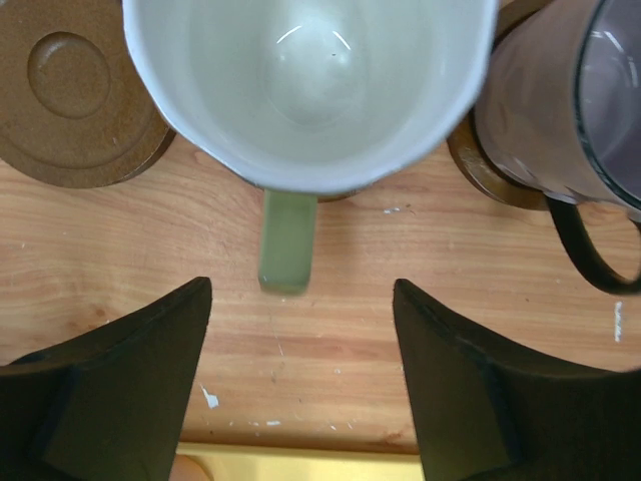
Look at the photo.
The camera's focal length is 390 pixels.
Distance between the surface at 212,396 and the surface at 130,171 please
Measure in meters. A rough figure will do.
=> I get 0.14 m.
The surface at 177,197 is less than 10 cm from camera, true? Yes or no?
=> no
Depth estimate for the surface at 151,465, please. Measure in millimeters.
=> I'd estimate 99 mm.
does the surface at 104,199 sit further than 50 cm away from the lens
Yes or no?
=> no
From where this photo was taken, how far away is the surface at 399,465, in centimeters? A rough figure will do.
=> About 25 cm.
